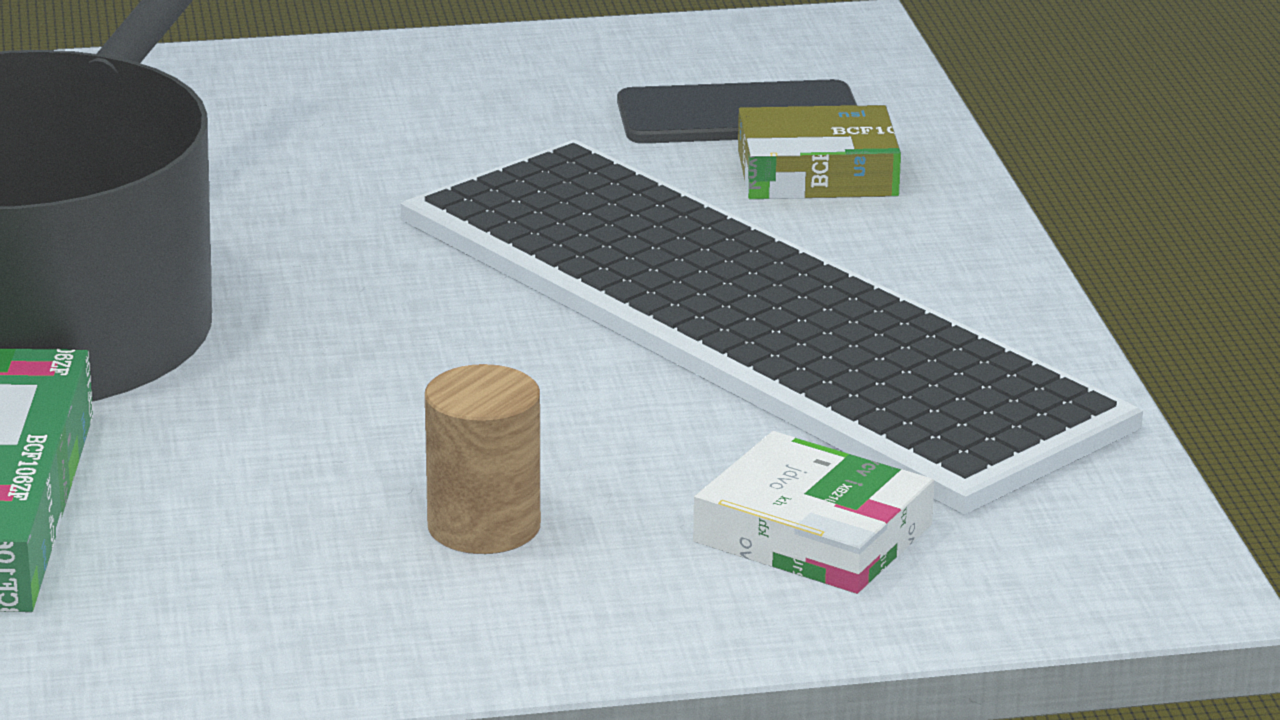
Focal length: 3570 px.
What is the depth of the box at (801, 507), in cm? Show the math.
True size ≈ 9.9 cm
Edges: (712, 481), (912, 541)
Size in pixels = √((912 - 712)² + (541 - 481)²) = 209 px
Depth = focal length × true size / size in pixels = 3570 × 9.9 / 209 = 169.1 cm
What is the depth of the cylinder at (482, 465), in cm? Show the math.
True size ≈ 9.0 cm
Edges: (481, 364), (484, 553)
Size in pixels = √((484 - 481)² + (553 - 364)²) = 189 px
Depth = focal length × true size / size in pixels = 3570 × 9.0 / 189 = 170.0 cm
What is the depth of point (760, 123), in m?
2.06
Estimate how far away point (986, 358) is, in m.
1.83
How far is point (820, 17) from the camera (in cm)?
227.7
